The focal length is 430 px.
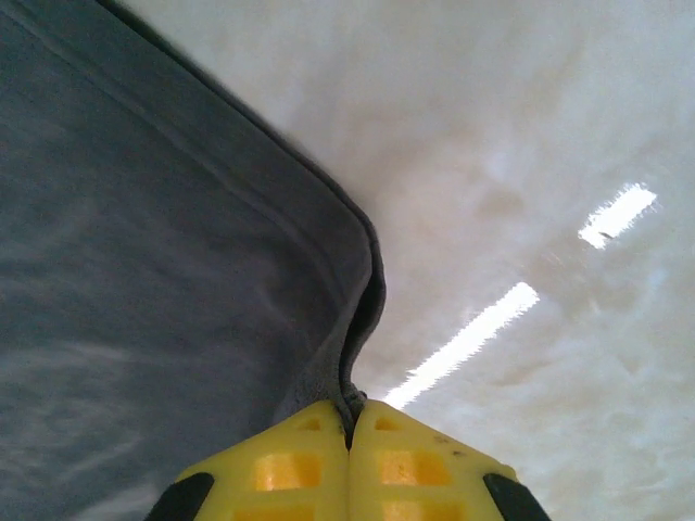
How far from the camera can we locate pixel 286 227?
148 millimetres

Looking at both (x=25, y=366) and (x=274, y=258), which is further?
(x=25, y=366)

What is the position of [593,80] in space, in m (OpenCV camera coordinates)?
(0.069, -0.052, 0.119)

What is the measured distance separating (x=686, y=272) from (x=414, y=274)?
0.280 ft

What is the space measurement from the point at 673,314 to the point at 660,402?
0.035 m

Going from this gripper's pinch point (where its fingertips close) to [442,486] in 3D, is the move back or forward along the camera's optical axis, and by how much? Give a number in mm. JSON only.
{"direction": "back", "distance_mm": 33}

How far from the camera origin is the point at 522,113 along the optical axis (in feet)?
0.409

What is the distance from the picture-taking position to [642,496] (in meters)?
0.167

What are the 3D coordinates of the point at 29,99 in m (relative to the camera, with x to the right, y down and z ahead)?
(-0.109, -0.057, 0.146)

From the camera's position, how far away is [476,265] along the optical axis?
0.143m

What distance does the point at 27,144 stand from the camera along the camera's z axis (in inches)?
5.95

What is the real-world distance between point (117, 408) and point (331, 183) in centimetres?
14.5

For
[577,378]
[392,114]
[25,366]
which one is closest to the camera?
[392,114]

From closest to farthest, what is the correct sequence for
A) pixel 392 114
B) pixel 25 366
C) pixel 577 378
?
pixel 392 114 → pixel 577 378 → pixel 25 366

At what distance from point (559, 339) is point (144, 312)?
0.518 feet

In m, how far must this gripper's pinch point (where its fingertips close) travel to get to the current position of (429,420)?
0.086

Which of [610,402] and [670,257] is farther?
[610,402]

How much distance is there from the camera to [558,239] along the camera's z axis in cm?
13.6

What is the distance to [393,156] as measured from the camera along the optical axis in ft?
0.442

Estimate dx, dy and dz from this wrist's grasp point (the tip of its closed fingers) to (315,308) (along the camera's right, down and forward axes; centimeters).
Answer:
(-1.2, -1.9, 6.3)

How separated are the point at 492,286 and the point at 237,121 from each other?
3.97 inches

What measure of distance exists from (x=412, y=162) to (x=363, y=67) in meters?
0.032

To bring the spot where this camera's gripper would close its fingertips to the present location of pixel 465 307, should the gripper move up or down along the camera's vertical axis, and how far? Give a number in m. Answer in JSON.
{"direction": "up", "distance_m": 0.020}

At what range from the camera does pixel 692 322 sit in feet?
0.456

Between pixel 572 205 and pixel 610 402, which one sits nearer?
pixel 572 205

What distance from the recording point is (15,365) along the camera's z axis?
0.186m

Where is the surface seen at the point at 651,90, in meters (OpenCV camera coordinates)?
(0.084, -0.049, 0.118)
